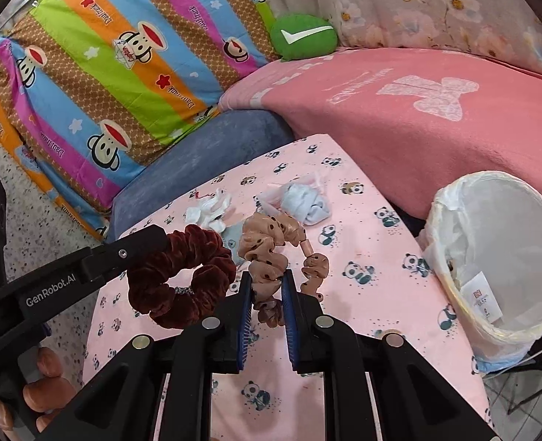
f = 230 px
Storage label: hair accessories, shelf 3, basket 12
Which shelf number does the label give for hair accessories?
Shelf 3
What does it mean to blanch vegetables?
Boil briefly, then cool in ice water
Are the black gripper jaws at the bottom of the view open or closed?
Slightly open
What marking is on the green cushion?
A white tick-shaped swoosh
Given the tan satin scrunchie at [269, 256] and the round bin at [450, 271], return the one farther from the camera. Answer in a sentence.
I'd go with the round bin.
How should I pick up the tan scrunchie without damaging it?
Pinch a fold of the fabric gently and lift it slowly so it doesn't snag.
